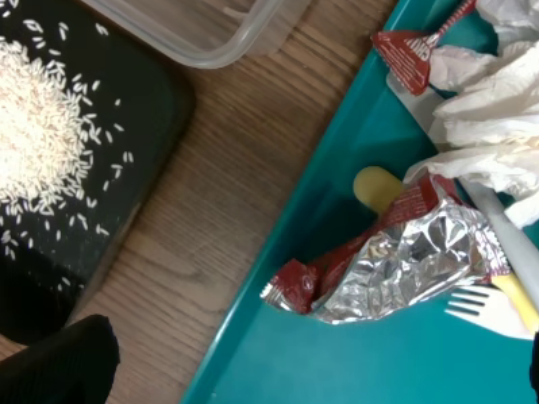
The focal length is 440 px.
Exercise: find the lateral displacement from the fingertips to the red wrapper seen at (x=304, y=283).
Answer: Left by 1.0 cm.
How far is it, along the gripper's heading, from the fingertips to the red wrapper seen at (x=304, y=283)?
Answer: Roughly 10.9 cm.
